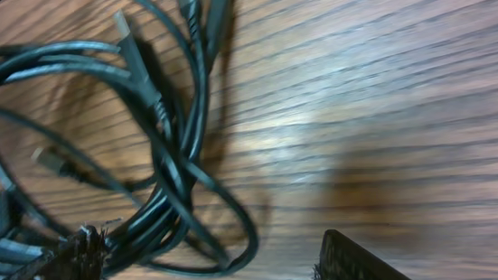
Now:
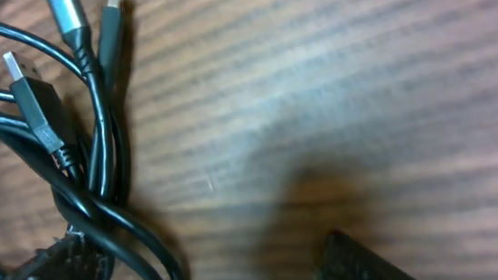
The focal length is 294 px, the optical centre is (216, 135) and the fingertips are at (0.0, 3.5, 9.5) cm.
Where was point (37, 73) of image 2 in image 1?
[139, 30]
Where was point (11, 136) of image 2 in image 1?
[118, 86]
